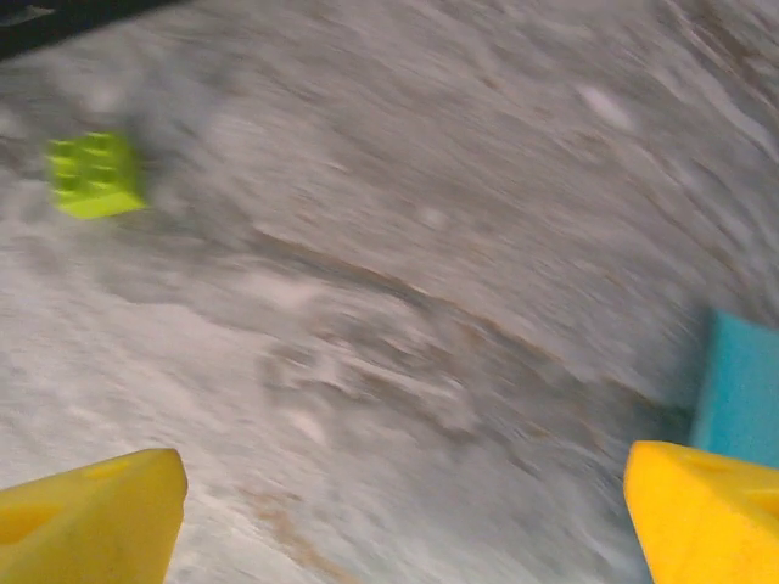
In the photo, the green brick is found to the left of the gripper.
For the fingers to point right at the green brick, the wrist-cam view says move up.
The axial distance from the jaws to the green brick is 144 millimetres.
